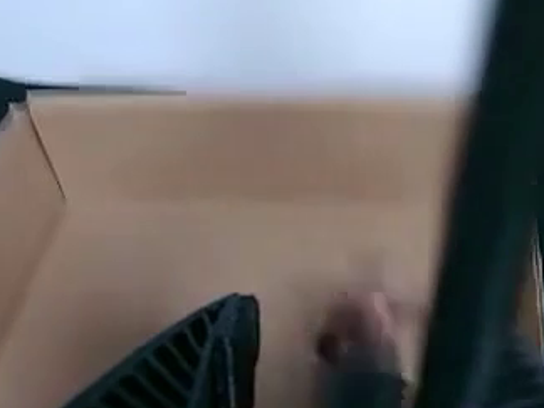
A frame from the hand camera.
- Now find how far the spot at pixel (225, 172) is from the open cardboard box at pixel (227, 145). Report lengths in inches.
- 0.4in
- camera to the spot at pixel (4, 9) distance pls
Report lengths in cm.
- 26.8cm
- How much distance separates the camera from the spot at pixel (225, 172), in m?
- 0.223m
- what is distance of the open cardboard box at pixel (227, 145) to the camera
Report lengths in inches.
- 8.5in
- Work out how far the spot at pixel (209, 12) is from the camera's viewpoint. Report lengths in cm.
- 24.4cm
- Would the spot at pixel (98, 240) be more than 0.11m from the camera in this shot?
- Yep
